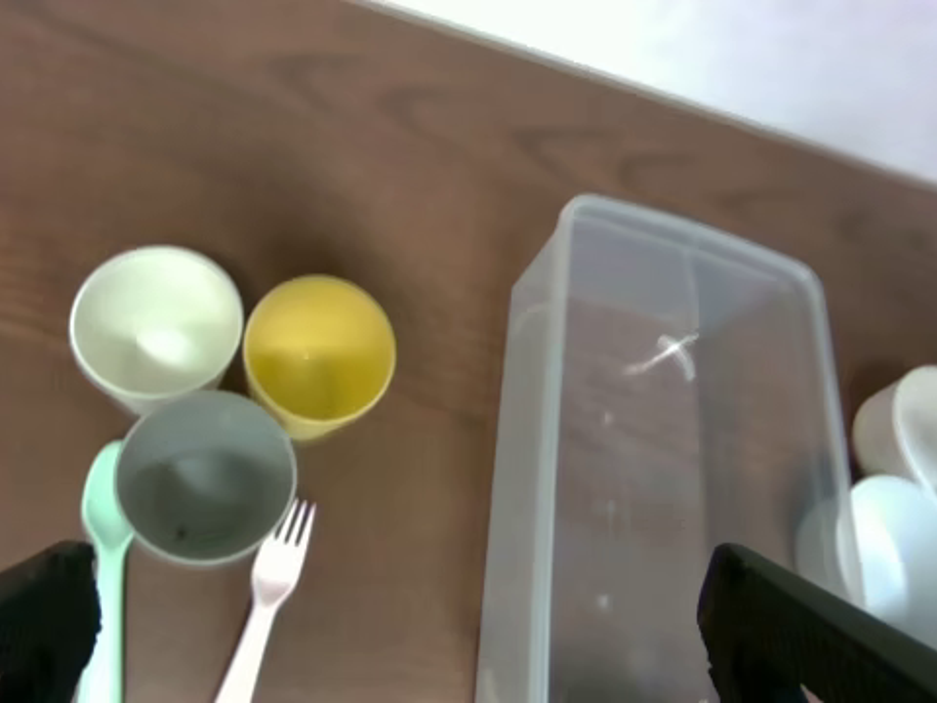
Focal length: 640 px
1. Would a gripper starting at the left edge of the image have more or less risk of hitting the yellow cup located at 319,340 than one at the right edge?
more
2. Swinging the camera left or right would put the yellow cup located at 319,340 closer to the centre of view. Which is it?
left
